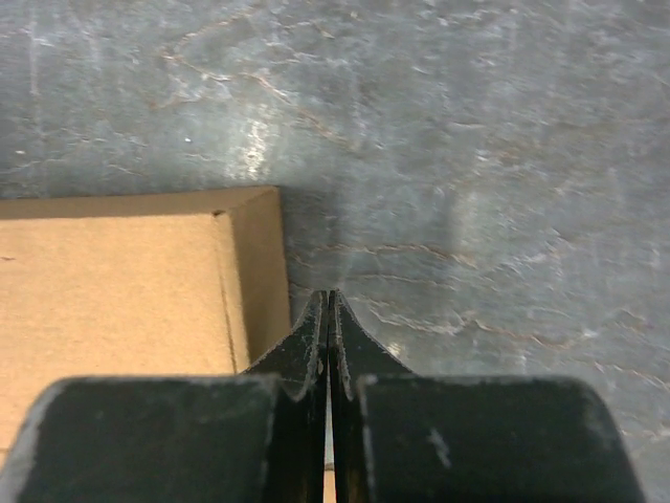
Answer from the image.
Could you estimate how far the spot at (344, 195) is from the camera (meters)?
Approximately 0.161 meters.
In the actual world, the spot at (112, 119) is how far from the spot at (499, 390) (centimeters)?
Approximately 18.3 centimeters.
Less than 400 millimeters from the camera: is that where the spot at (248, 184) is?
Yes.
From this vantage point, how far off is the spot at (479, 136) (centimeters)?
Approximately 14.7 centimeters.
